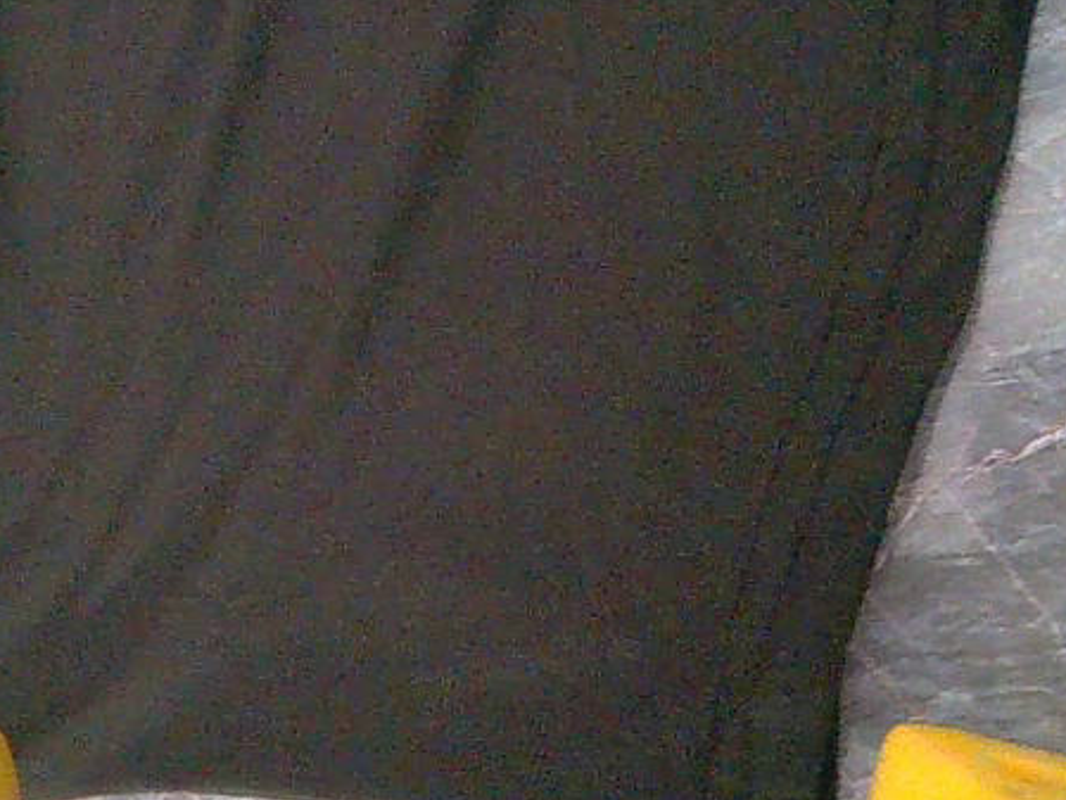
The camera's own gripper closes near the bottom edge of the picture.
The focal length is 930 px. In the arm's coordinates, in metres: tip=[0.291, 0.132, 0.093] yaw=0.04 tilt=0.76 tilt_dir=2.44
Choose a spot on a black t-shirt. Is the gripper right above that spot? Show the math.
Black t-shirt: pixel (326, 333)
Where the gripper would land: (703, 644)
Gap right in the picture ≈ -0.082 m
Gap up in the picture ≈ 0.058 m
Picture right, in the arm's axes = (cos(yaw), sin(yaw)) = (cos(0.04), sin(0.04)) = (0.999, 0.040)
Picture up, in the arm's axes = (-sin(yaw), cos(yaw)) = (-0.040, 0.999)
Move = gap right × picture right + gap up × picture up = -0.082 × (0.999, 0.040) + 0.058 × (-0.040, 0.999) = (-0.084, 0.055) m
Goal = tip + move = (0.291, 0.132) + (-0.084, 0.055) = (0.207, 0.187) m
Length of the move = √((-0.084)² + 0.055²) = 0.100 m
Lined up (within 0.02 m)? 0.100 ≥ 0.02, so no
